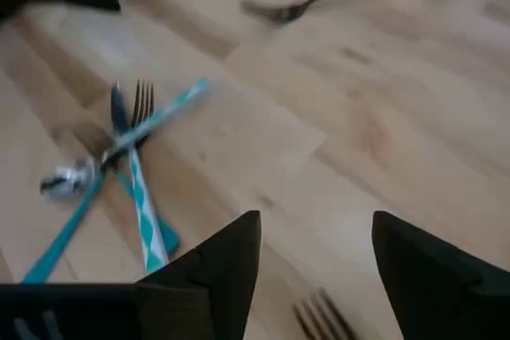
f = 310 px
Claim one: the fork seen at (330,327) sits left of the teal handle seen at (49,258). Claim two: the fork seen at (330,327) sits right of the teal handle seen at (49,258). Which claim is false, the second claim or the first claim? The first claim
If the photo were read like a map with north at the top, which of the teal handle seen at (49,258) or the fork seen at (330,327) would be further north? The teal handle
Sliding the teal handle seen at (49,258) straight sideways in the image until it meets the fork seen at (330,327), which direction would it travel: left or right? Right
If you slide a sheet of paper down over the printed photo from its top edge, which of the fork seen at (330,327) or the teal handle seen at (49,258) gets hidden first? The teal handle
